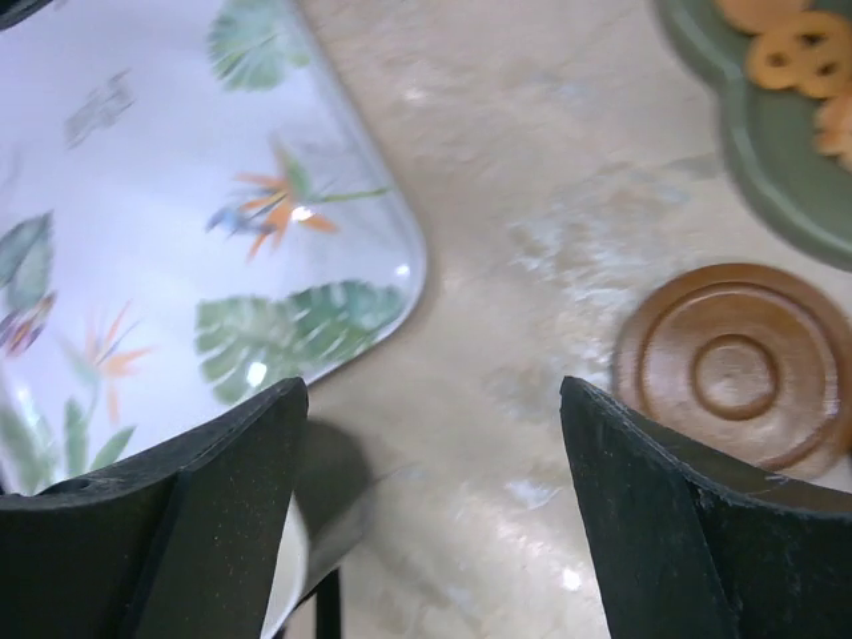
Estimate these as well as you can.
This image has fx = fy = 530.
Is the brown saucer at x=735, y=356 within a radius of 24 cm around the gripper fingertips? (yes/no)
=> yes
